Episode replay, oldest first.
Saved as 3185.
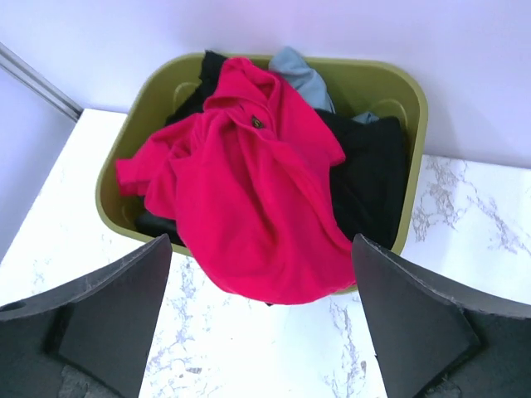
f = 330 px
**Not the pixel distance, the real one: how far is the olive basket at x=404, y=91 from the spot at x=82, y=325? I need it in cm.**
38.8 cm

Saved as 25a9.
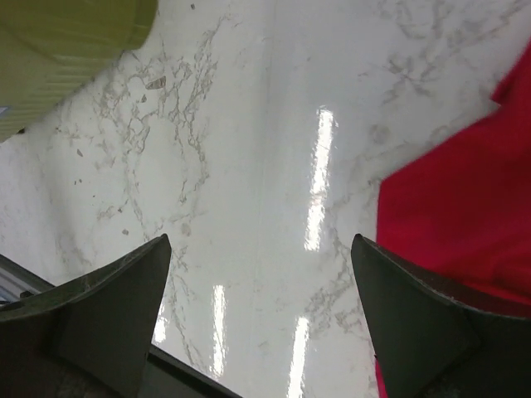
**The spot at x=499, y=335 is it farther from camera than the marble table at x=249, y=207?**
nope

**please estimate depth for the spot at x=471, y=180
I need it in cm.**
17.3 cm

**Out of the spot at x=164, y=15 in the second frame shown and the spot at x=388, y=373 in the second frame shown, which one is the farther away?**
the spot at x=164, y=15 in the second frame shown

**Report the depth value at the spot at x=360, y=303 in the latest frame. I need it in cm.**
23.9 cm

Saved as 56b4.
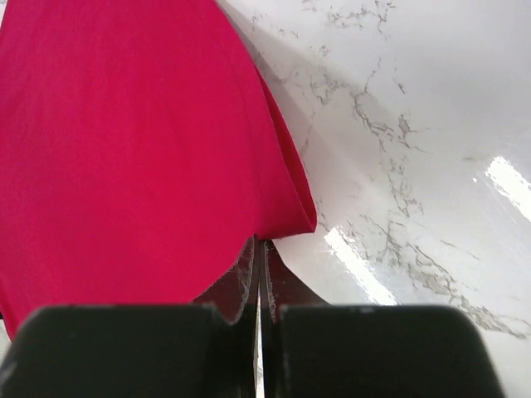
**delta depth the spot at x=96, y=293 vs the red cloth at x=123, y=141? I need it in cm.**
5.7 cm

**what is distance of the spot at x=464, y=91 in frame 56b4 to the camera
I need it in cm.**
17.2 cm

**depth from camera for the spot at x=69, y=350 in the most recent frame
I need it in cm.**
3.1 cm

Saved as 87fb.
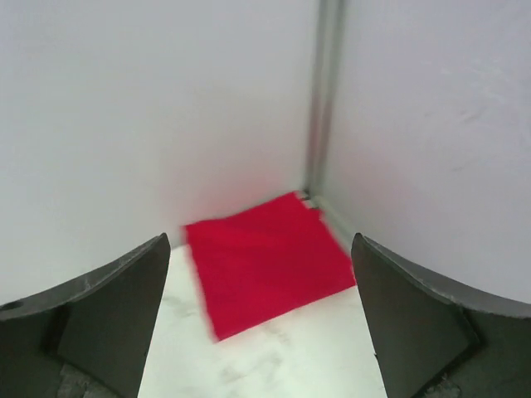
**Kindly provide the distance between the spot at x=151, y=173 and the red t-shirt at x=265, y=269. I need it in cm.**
23.1 cm

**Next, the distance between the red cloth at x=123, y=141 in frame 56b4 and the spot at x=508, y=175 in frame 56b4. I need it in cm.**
29.5 cm

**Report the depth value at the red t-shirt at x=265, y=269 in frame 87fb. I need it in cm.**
52.4 cm

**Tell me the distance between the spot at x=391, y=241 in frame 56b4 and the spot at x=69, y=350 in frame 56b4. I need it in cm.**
20.0 cm

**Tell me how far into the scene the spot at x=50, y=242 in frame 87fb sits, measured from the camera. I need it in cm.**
43.9 cm

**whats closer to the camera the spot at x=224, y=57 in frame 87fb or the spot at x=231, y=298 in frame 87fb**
the spot at x=224, y=57 in frame 87fb

